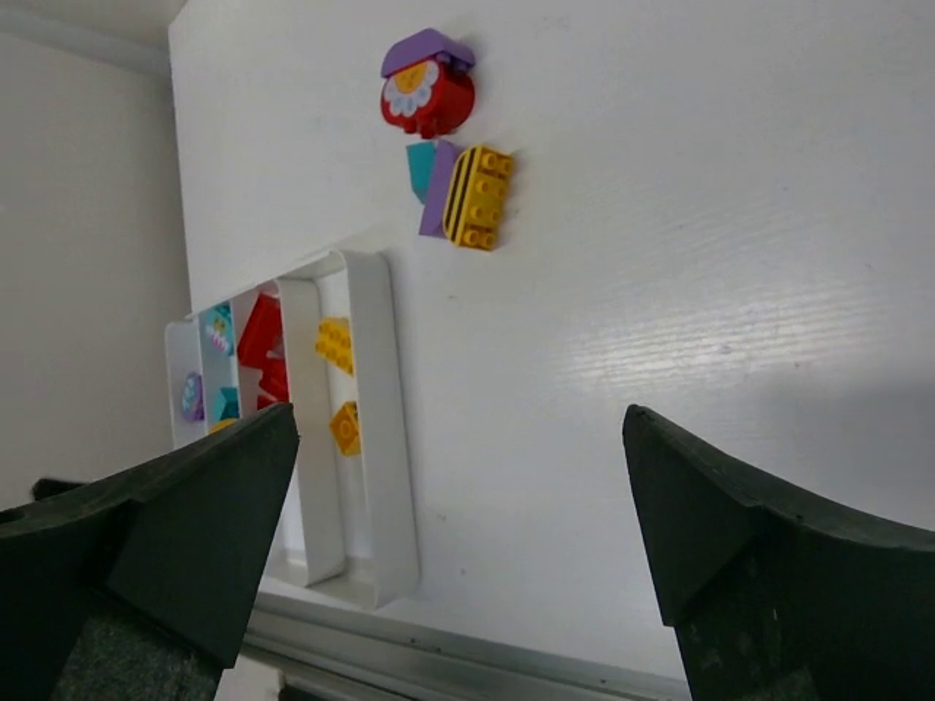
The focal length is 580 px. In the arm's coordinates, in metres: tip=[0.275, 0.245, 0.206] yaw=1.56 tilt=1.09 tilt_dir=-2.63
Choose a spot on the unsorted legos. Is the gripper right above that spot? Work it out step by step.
Unsorted legos: at (471, 194)
Where the gripper would land: (731, 387)
Gap right in the picture: about -0.143 m
Gap up in the picture: about 0.113 m
Picture right, in the arm's axes = (cos(yaw), sin(yaw)) = (cos(1.56), sin(1.56)) = (0.011, 1.000)
Picture up, in the arm's axes = (-sin(yaw), cos(yaw)) = (-1.000, 0.011)
Move = gap right * picture right + gap up * picture up = -0.143 * (0.011, 1.000) + 0.113 * (-1.000, 0.011) = (-0.115, -0.142) m
New position = tip + move = (0.275, 0.245) + (-0.115, -0.142) = (0.160, 0.103) m
Length of the move = sqrt((-0.115)^2 + (-0.142)^2) = 0.183 m
Lined up (within 0.02 m)? 0.183 >= 0.02, so no
